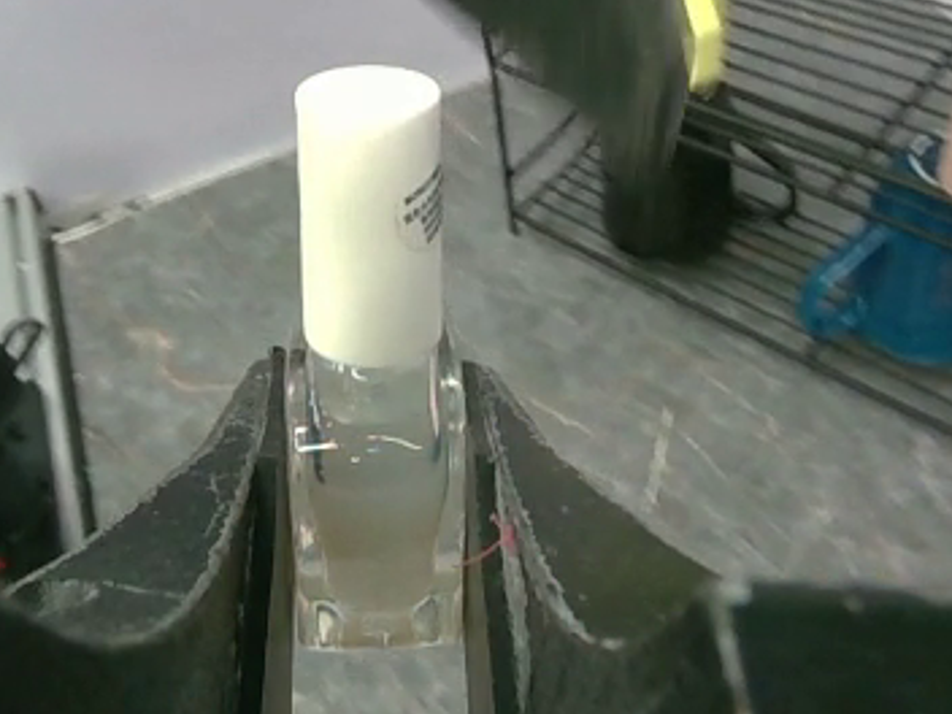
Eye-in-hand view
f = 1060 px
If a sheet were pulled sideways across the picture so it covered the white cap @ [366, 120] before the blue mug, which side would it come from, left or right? left
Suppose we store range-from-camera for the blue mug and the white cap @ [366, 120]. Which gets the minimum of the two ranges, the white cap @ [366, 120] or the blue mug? the white cap
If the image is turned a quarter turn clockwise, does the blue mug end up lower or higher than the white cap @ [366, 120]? lower
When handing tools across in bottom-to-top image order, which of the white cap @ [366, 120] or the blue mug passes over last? the white cap
